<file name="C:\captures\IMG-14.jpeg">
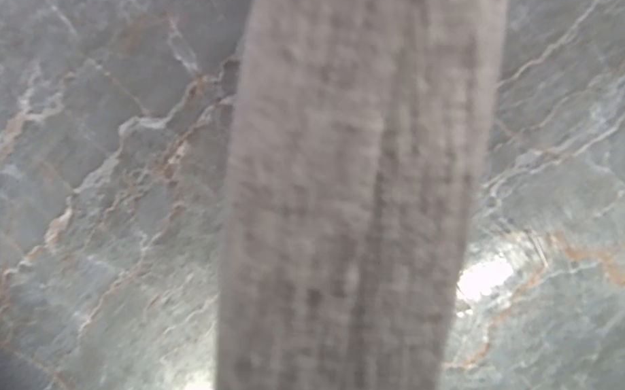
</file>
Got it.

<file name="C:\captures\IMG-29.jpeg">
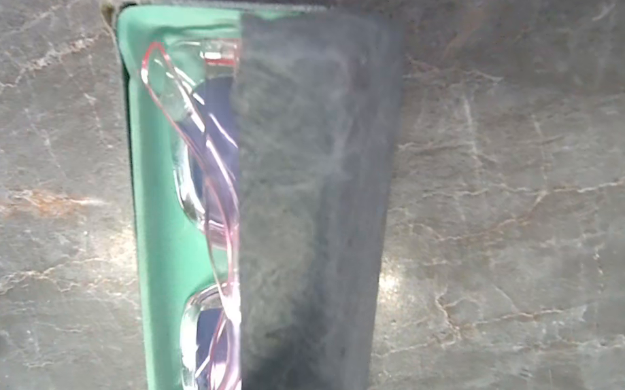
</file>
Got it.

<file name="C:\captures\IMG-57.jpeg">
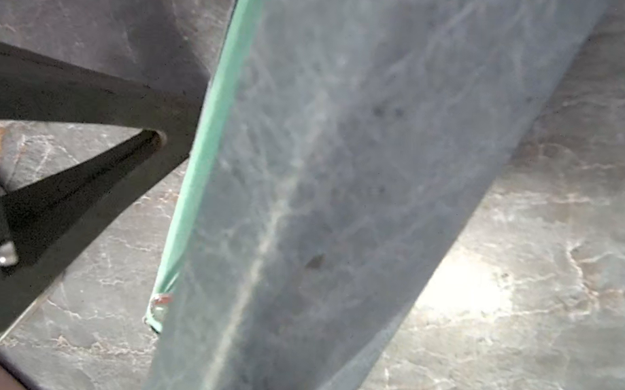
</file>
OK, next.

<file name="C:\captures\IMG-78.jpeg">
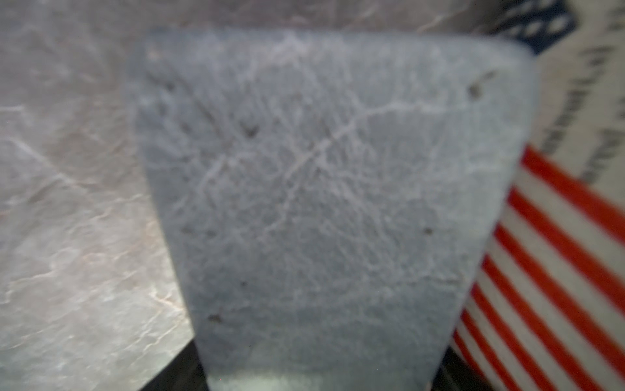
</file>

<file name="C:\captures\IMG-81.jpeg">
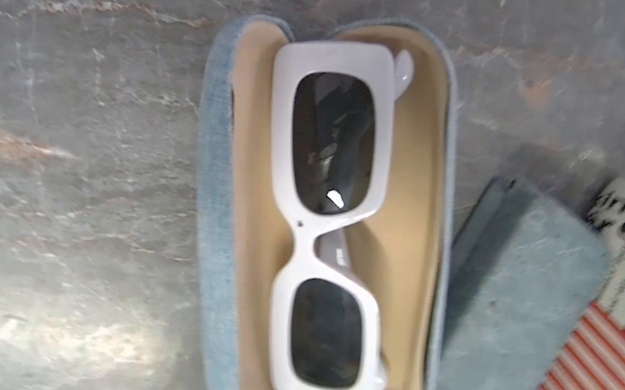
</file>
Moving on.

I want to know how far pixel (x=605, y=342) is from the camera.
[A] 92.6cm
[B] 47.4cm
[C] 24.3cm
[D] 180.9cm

C

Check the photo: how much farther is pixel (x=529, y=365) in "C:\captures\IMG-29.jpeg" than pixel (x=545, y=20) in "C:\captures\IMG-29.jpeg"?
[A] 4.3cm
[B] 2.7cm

A

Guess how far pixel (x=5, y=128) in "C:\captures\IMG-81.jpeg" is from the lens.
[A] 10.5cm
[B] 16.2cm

B

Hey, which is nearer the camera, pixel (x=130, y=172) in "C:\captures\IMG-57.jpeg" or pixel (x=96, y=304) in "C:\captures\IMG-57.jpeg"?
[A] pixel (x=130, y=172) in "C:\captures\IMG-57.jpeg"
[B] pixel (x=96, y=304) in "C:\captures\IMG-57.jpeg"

A

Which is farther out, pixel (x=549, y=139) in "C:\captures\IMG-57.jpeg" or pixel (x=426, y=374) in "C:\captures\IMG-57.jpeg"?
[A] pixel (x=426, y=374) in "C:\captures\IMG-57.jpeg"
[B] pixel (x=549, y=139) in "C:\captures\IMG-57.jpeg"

A

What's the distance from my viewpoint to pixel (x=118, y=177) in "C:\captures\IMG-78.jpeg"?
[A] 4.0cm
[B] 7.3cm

B

